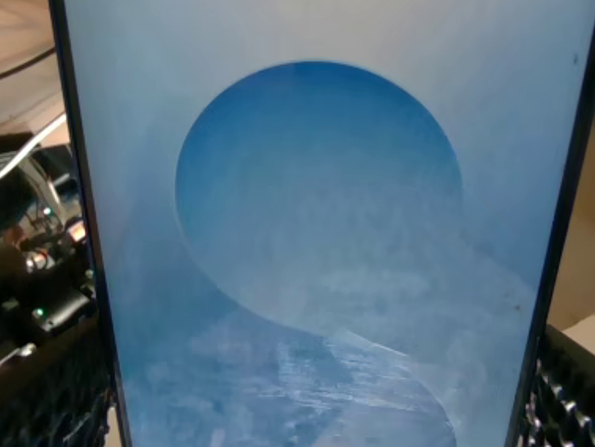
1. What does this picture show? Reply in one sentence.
A flat, upright rectangular panel with thin black edges and a blue circular design fills most of the view, with dark textured gripper parts at the lower left and right.
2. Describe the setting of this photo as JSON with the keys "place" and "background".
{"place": "seems to be indoors", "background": "blurry dark clutter with small lights on the left, and plain tan or brown areas on the right"}
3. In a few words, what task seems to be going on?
Possibly gripping or handling a flat panel
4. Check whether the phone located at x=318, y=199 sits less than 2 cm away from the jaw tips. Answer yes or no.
no
